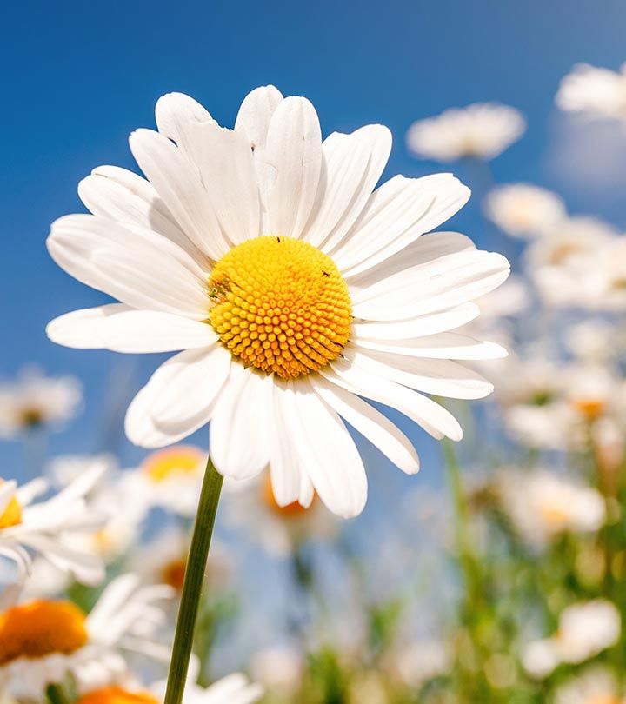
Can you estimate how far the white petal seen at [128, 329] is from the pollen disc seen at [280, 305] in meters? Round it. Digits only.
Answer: 0.02
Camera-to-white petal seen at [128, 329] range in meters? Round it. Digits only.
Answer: 0.13
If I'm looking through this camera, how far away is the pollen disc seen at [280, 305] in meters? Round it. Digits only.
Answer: 0.14
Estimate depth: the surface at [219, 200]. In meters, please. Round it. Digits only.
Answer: 0.14
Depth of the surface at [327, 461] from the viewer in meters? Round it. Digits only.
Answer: 0.13
